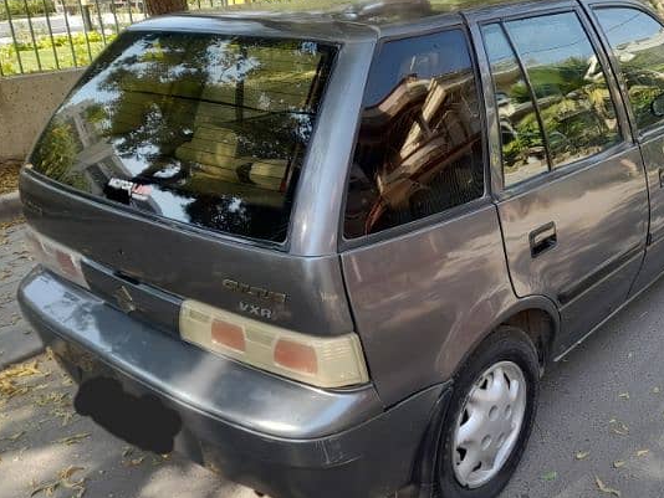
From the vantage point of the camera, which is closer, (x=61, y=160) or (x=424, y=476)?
(x=424, y=476)

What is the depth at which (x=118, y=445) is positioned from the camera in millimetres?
3064

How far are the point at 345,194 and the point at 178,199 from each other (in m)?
0.60

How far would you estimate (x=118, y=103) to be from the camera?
2.64 m

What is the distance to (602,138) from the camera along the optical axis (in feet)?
9.35

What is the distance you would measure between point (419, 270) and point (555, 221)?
781 mm

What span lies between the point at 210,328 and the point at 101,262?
584 millimetres

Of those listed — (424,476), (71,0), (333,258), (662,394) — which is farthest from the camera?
(71,0)

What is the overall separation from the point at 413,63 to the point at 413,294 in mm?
733

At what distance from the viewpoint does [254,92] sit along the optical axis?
7.34 feet

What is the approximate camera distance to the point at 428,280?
2.07m

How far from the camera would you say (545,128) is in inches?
102

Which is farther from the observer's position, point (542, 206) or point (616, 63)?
point (616, 63)

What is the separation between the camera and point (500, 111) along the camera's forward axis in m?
2.39

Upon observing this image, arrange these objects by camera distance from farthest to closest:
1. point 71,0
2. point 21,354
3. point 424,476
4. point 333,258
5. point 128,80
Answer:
point 71,0, point 21,354, point 128,80, point 424,476, point 333,258

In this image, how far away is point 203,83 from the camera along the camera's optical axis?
7.85 feet

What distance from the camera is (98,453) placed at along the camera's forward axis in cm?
302

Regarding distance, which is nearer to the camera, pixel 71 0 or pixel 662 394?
pixel 662 394

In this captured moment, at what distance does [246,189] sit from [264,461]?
795mm

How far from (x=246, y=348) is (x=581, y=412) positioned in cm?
177

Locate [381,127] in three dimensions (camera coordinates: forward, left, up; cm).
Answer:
(203, -15, 36)

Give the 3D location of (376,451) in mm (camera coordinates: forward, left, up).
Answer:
(2042, -132, -601)

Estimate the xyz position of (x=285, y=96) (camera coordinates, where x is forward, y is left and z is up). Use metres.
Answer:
(2.15, 0.14, 0.47)
